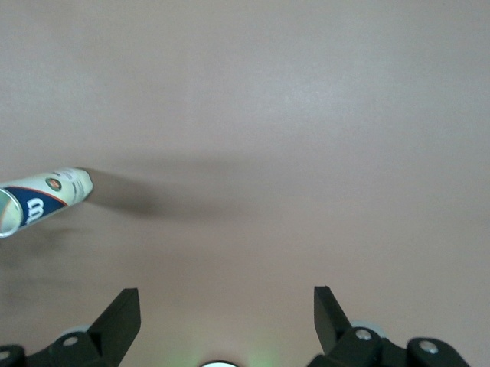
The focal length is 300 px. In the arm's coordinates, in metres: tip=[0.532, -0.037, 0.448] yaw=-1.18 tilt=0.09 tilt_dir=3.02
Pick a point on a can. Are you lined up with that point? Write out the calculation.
Can: at (29, 199)
Going straight down, the gripper lands at: (249, 170)
Gap right in the image ≈ -0.324 m
Gap up in the image ≈ -0.014 m
Image right, in the arm's axes = (cos(yaw), sin(yaw)) = (cos(-1.18), sin(-1.18)) = (0.381, -0.925)
Image up, in the arm's axes = (-sin(yaw), cos(yaw)) = (0.925, 0.381)
Move = gap right · image right + gap up · image up = -0.324 · (0.381, -0.925) + (-0.014) · (0.925, 0.381) = (-0.136, 0.294) m
New position = tip + move = (0.532, -0.037) + (-0.136, 0.294) = (0.396, 0.257) m
Distance to move = √((-0.136)² + 0.294²) = 0.324 m
Lined up (within 0.02 m)? 0.324 ≥ 0.02, so no
